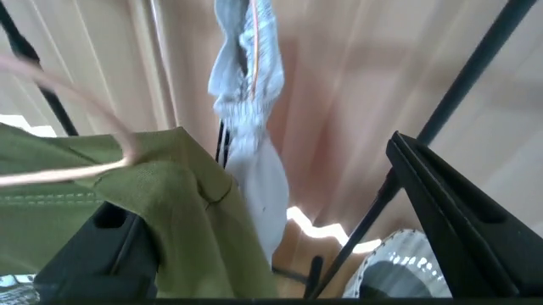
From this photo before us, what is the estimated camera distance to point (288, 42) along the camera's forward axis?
49.7 cm

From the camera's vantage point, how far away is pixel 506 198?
0.717 meters

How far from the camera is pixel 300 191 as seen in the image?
0.873m

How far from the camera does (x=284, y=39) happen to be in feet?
1.621

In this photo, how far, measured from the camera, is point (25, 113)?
2.691 feet

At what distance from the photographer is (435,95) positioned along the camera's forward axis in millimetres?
522

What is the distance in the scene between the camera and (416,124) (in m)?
0.587

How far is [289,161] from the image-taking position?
2.525 ft
